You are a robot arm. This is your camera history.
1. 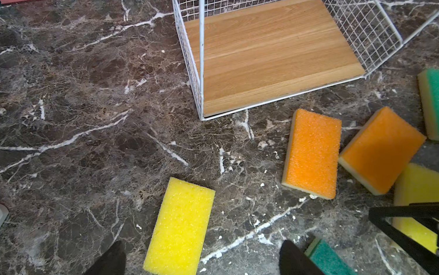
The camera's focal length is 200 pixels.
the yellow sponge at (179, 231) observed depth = 0.261 meters
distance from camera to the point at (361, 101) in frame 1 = 0.370 meters
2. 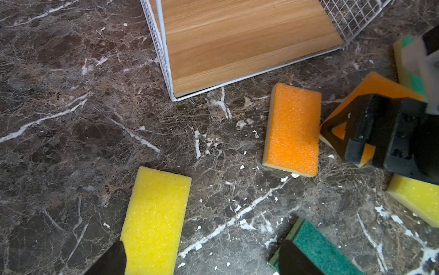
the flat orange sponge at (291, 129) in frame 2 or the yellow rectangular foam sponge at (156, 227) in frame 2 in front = the yellow rectangular foam sponge
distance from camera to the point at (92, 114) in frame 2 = 0.272 meters
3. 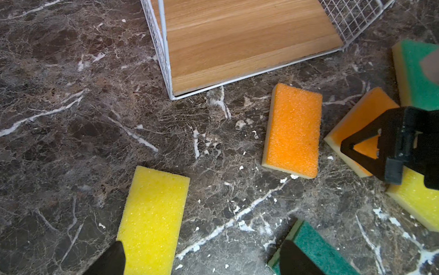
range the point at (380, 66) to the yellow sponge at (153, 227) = 0.435 meters
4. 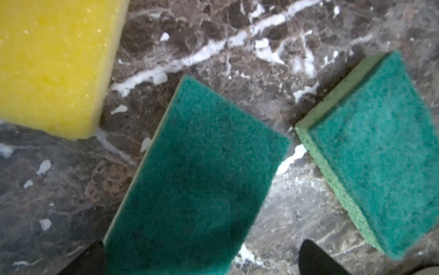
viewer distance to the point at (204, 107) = 0.099 meters
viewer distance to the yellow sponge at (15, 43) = 0.072 meters
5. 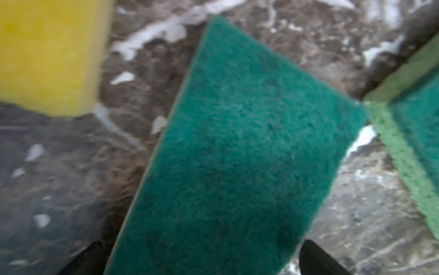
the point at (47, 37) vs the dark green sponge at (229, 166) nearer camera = the point at (47, 37)
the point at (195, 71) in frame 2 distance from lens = 0.297 meters
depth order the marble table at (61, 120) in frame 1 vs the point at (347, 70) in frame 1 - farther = the point at (347, 70) in frame 1
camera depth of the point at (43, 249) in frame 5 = 0.088 meters
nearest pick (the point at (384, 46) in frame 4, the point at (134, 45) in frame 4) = the point at (134, 45) in frame 4
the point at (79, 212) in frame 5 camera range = 0.087 meters
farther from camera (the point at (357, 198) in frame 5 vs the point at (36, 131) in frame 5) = the point at (357, 198) in frame 5
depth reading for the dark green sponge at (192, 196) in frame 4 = 0.102 meters
